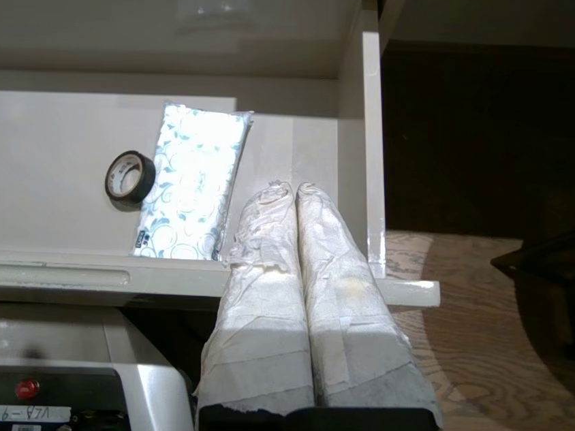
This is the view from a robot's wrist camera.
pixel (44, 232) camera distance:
50.5 centimeters
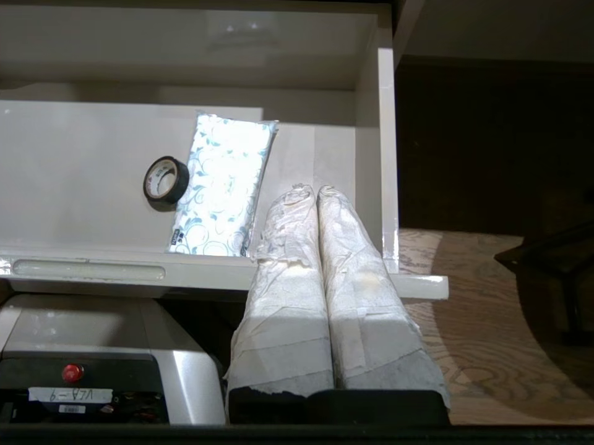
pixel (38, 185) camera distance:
52.7 centimeters
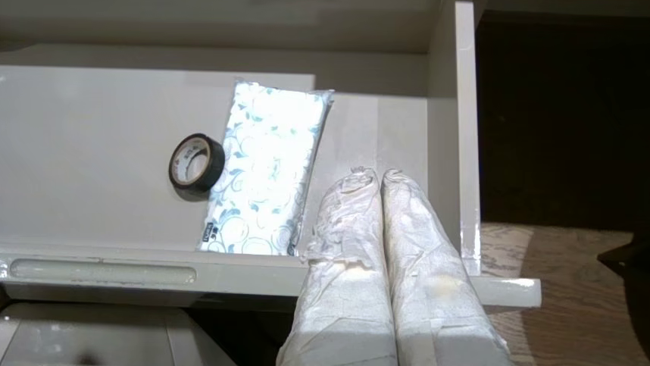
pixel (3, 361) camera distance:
62.2 centimeters
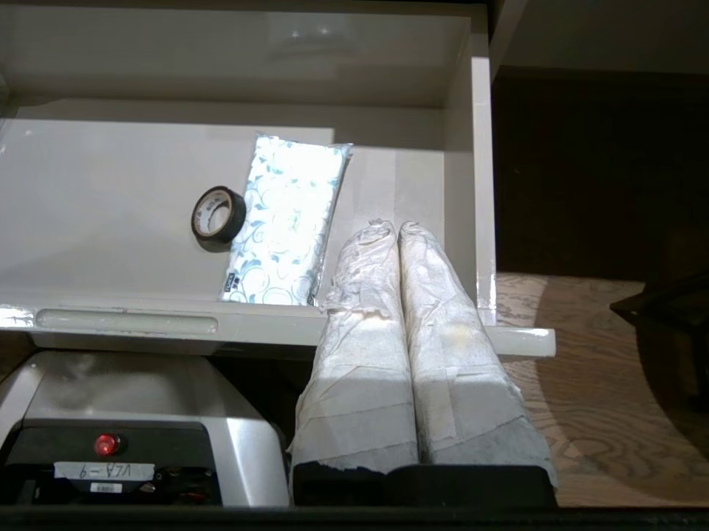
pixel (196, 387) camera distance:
62.6 centimeters
